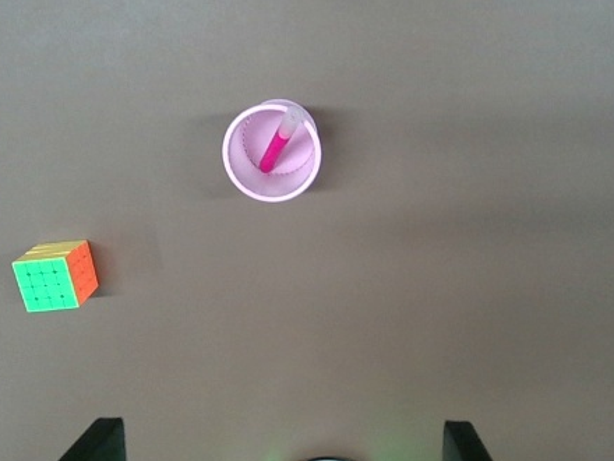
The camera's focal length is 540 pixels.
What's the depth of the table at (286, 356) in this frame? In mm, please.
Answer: Around 680 millimetres.
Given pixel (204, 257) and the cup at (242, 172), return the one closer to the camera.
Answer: Going with the cup at (242, 172).
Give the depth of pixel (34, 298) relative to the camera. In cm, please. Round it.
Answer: Depth: 59 centimetres.
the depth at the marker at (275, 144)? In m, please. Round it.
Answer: Maybe 0.54 metres.
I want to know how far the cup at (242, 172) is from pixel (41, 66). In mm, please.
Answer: roughly 245 millimetres
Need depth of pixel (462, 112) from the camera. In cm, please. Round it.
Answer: Approximately 58 centimetres.
